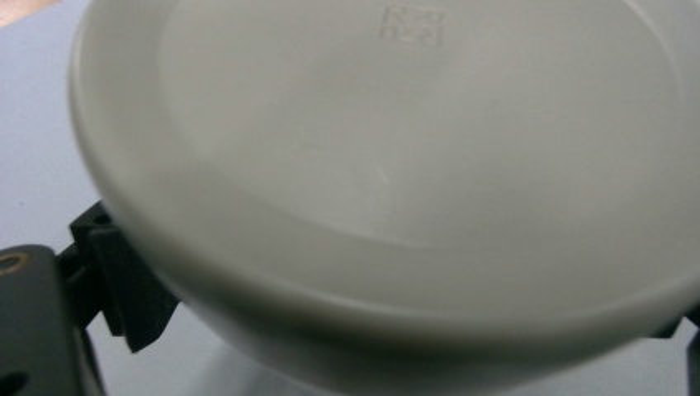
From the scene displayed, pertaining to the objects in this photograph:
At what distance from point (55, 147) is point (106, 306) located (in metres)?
0.135

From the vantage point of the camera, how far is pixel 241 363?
12.3cm

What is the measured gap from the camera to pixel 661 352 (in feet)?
0.385

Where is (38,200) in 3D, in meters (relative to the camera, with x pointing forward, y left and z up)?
(0.153, 0.133, -0.001)

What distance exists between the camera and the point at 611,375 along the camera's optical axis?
0.393 feet

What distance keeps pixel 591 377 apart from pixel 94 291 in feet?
0.456

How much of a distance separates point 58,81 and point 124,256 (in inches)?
6.98

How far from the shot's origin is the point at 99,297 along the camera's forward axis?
75 mm

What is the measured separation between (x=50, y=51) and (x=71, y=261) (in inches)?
7.75

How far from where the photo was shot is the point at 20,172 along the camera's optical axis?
0.523ft

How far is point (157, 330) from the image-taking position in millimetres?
80

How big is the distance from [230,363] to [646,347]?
140 mm

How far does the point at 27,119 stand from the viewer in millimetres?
176

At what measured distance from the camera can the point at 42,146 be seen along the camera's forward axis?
0.551 ft

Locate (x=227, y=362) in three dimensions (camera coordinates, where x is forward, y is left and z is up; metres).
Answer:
(0.123, 0.042, -0.057)

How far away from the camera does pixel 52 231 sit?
14.6 cm

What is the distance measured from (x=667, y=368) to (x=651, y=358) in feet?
0.034

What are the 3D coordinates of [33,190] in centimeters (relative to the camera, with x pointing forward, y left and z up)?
(15.5, 13.8, 0.3)
